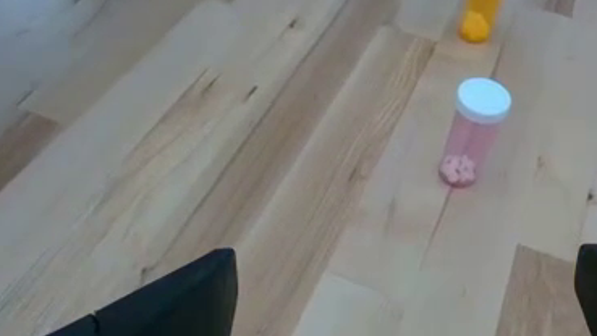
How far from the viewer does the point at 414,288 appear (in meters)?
0.253

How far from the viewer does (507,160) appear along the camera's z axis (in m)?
0.303

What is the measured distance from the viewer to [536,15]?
39.7 cm

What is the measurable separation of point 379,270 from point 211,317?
17.8 centimetres

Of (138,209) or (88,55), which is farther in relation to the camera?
(88,55)

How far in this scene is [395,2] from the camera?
40.7 cm

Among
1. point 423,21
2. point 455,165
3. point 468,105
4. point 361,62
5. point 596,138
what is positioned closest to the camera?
point 468,105

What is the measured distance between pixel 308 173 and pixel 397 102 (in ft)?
0.268

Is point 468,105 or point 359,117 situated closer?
point 468,105

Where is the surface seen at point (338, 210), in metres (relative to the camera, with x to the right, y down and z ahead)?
(0.022, 0.023, 0.283)

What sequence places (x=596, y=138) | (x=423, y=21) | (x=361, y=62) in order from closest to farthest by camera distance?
(x=596, y=138), (x=361, y=62), (x=423, y=21)

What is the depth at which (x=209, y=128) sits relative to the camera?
32.3cm

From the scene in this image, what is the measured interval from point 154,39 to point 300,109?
120 millimetres

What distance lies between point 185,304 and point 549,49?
367 mm

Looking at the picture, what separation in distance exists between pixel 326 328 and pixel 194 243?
0.264 feet

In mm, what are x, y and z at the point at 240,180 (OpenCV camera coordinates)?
(-32, 7, 298)

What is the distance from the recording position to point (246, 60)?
36.2 cm

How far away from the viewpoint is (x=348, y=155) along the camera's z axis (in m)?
0.308

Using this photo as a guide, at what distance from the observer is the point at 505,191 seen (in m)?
0.289

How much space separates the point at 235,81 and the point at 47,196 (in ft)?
0.424

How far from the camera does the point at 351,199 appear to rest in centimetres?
28.8

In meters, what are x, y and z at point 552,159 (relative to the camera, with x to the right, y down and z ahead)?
(0.154, -0.005, 0.304)

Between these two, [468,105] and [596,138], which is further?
[596,138]
